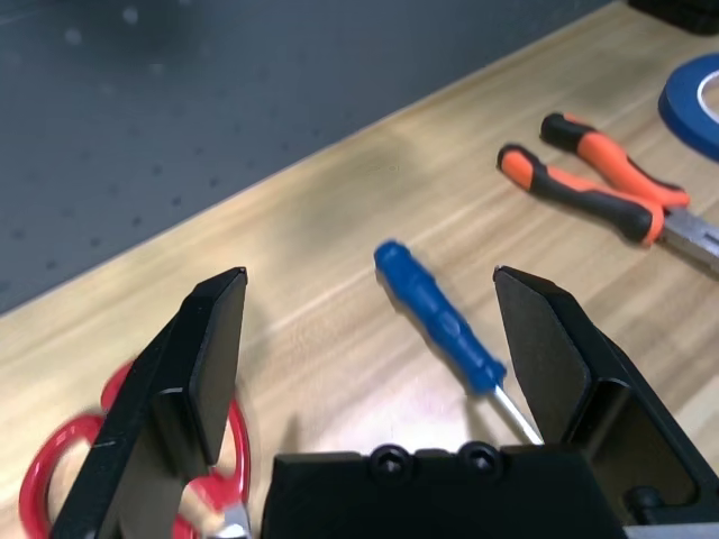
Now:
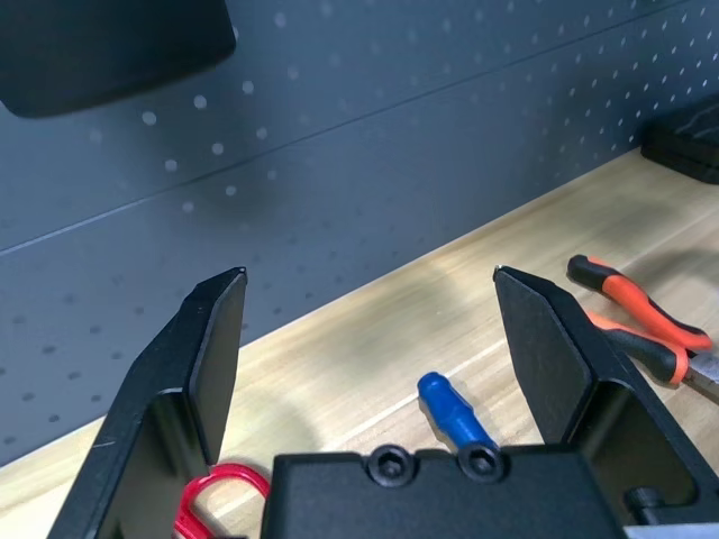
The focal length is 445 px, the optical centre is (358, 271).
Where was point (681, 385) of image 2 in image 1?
[653, 246]
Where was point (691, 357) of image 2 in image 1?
[667, 216]
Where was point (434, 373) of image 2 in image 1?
[392, 242]
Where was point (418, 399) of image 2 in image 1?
[375, 270]
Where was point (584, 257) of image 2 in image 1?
[560, 115]
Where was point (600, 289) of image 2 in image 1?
[575, 150]
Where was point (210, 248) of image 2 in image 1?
[115, 95]
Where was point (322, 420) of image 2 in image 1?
[271, 297]
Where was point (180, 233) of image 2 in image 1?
[68, 70]
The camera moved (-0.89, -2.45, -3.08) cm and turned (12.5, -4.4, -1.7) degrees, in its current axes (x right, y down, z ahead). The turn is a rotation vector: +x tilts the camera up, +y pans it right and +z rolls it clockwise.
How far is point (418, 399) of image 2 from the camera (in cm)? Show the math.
Match in image 1: (375, 270)
Lens distortion: small
With the camera's turn undone = (375, 270) rotated by (-12.5, 4.4, 1.7) degrees = (409, 370)
Parallax in y = 370 - 399 = -29 px
Pixels from centre = 370 - 271 = 99 px
Depth = (focal length × move down - pixels from centre × move ahead) / parallax = (445 × (-2.45) - 99 × (-3.08)) / (-29) = (-1090.25 - (-304.92)) / (-29) = -785.33 / (-29) = 27.1 cm
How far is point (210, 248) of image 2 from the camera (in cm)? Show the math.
Match in image 1: (115, 95)
Lens distortion: small
With the camera's turn undone = (115, 95) rotated by (-12.5, 4.4, 1.7) degrees = (174, 198)
Parallax in y = 198 - 248 = -50 px
Pixels from centre = 198 - 271 = -73 px
Depth = (focal length × move down - pixels from centre × move ahead) / parallax = (445 × (-2.45) - (-73) × (-3.08)) / (-50) = (-1090.25 - 224.84) / (-50) = -1315.09 / (-50) = 26.3 cm
